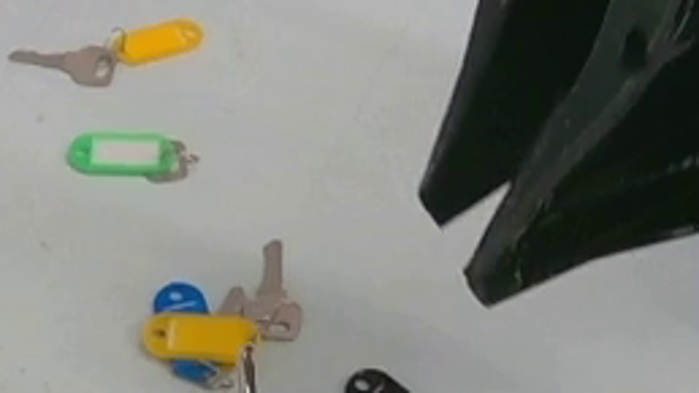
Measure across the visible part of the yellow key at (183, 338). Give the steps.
True size: about 4.5 cm
Endpoints: (144, 338), (253, 338)
Apparent size = 253 - 144 = 109 px
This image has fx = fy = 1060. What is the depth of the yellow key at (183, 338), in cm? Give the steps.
Distance from the camera = focal length * true size / apparent size = 1060 * 4.5 / 109 = 43.8 cm
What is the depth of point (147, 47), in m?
0.532
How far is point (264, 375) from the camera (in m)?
0.438
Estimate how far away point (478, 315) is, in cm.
46.5
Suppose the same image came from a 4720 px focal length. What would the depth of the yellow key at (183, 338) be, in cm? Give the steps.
Distance from the camera = focal length * true size / apparent size = 4720 * 4.5 / 109 = 194.9 cm
